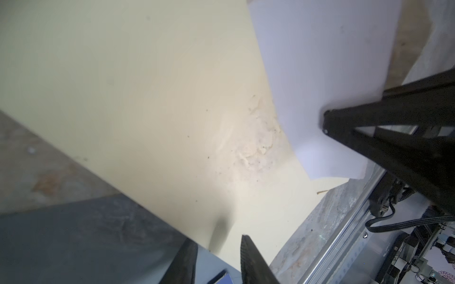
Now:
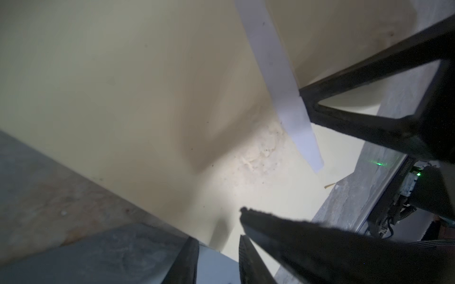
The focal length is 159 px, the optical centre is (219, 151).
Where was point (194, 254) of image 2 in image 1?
on the gripper
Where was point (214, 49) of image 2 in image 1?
out of view
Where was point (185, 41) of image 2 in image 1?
out of view
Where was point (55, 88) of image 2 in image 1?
out of view
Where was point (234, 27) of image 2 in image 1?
out of view
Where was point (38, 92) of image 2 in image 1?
out of view
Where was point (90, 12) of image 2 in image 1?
out of view
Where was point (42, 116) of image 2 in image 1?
out of view
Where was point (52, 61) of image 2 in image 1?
out of view
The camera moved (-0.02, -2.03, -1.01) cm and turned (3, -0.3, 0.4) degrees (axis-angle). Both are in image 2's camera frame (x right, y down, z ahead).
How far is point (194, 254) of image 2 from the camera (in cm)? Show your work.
Same point in image 1: it moves with the camera, so can't triangulate
Depth by eye ≈ 8.0 cm
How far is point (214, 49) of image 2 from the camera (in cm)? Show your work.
Same point in image 1: out of view, so can't triangulate
Depth by eye ≈ 7.1 cm
